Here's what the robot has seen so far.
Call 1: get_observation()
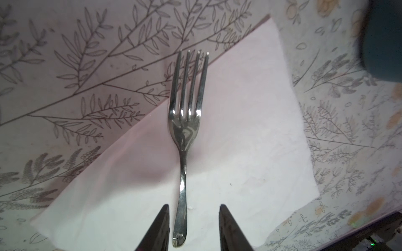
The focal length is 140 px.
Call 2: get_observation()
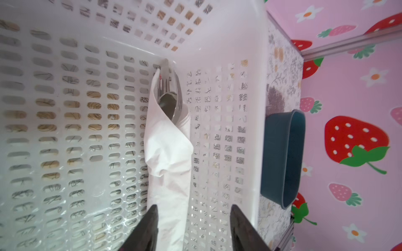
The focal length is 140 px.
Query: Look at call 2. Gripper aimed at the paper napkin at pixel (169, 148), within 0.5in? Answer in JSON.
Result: {"result": false}
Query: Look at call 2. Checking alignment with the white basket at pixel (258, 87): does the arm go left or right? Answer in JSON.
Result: {"result": "right"}
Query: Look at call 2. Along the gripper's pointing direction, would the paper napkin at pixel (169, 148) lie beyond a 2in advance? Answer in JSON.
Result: {"result": true}
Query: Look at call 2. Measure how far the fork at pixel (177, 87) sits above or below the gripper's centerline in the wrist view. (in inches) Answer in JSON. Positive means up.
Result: {"up_in": 2.1}
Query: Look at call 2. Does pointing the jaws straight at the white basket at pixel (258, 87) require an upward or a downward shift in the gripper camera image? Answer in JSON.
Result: {"result": "up"}
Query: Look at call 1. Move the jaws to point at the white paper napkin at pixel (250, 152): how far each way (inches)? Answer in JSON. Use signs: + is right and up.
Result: {"right_in": 2.0, "up_in": 0.7}
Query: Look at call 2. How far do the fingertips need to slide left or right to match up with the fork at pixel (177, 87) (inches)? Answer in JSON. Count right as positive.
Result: {"right_in": -0.8}
